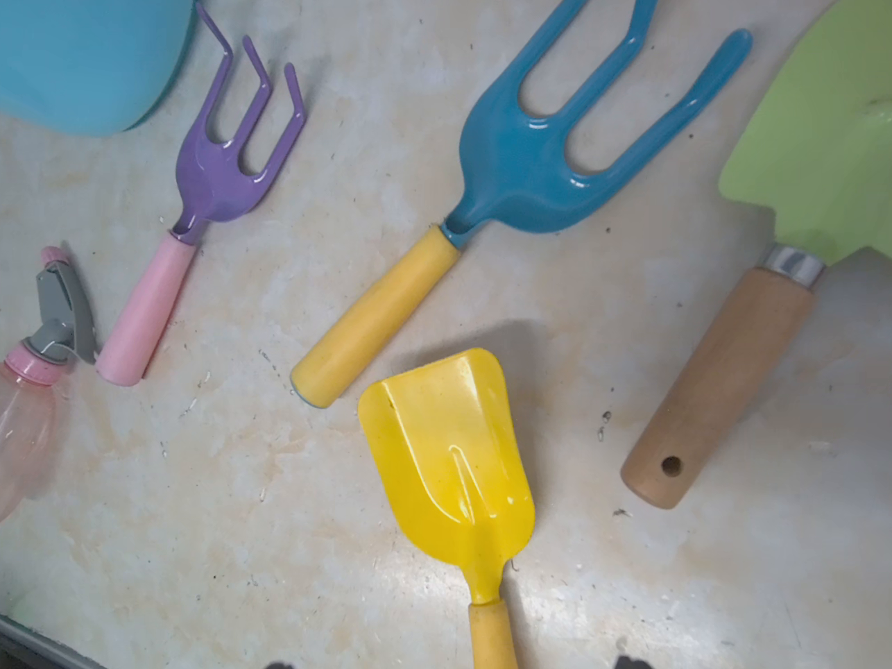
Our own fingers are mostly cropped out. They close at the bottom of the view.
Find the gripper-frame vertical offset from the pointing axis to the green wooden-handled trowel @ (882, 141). up: 9.1 cm
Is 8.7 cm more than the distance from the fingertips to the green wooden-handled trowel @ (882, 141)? no
